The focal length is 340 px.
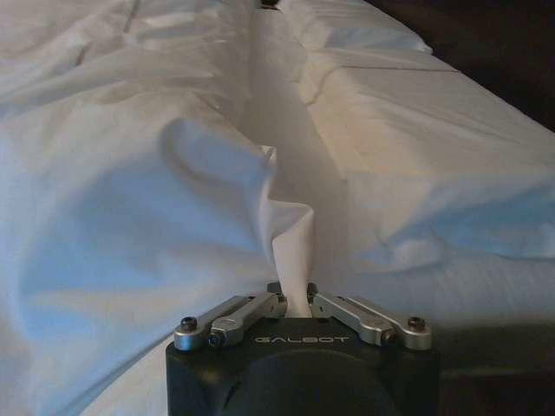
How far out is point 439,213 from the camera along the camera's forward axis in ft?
0.984

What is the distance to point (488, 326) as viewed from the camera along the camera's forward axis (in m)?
0.293

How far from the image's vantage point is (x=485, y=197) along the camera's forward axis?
0.305 m

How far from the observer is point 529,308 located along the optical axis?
0.299 meters

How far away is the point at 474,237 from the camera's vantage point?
1.026 feet

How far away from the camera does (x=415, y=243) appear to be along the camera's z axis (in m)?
0.304

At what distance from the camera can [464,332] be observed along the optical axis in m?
0.290
